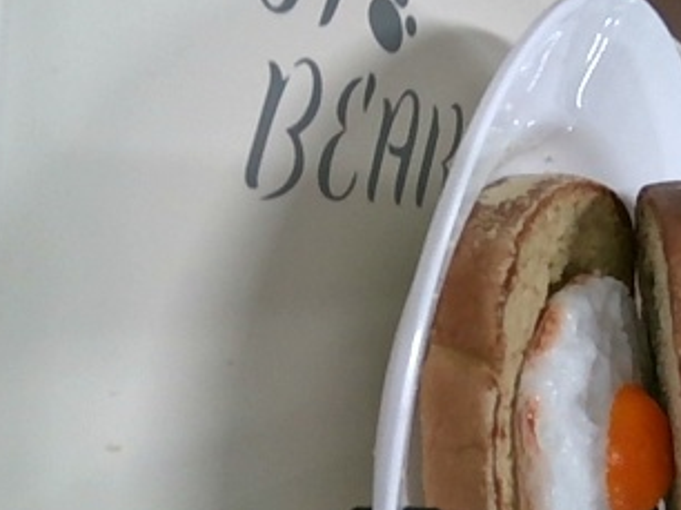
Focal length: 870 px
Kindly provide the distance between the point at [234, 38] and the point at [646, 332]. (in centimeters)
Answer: 12.3 cm
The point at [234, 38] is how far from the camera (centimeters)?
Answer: 17.0 cm
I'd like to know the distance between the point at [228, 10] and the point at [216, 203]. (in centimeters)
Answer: 3.7 cm
